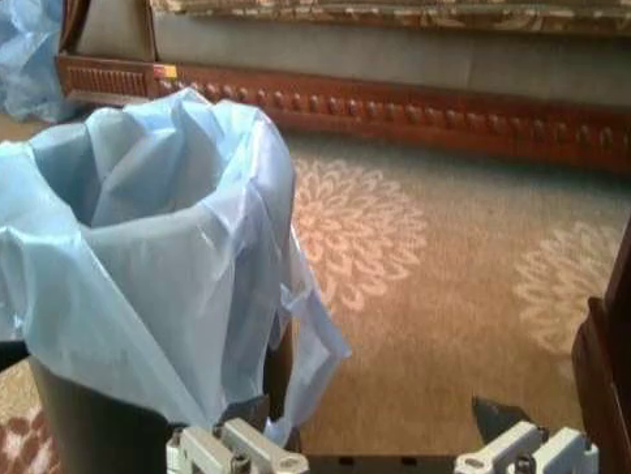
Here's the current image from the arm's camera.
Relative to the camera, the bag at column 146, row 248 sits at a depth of 243 millimeters.
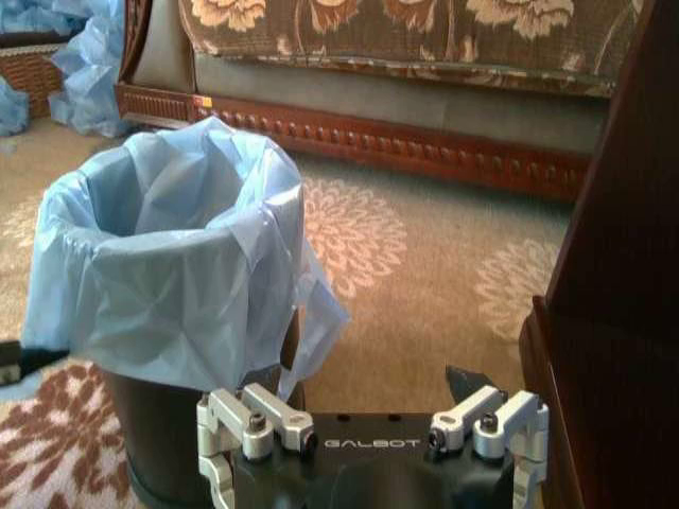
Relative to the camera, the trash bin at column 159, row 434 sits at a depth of 329 millimeters.
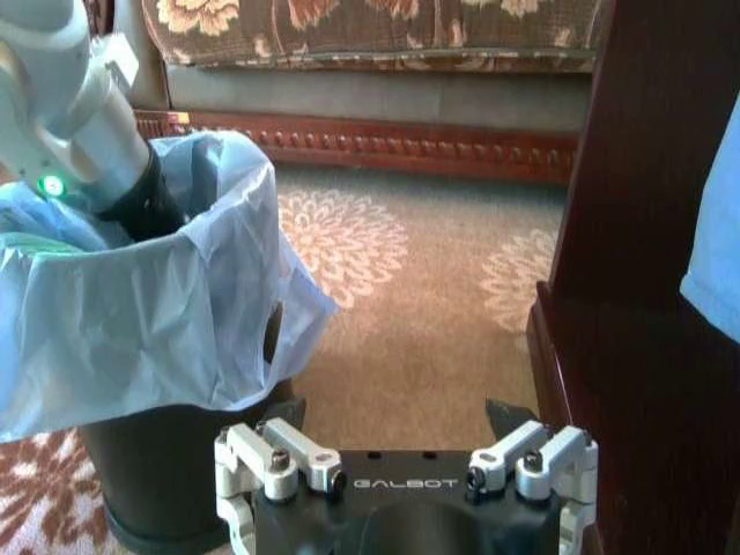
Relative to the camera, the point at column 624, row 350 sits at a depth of 472 millimeters.
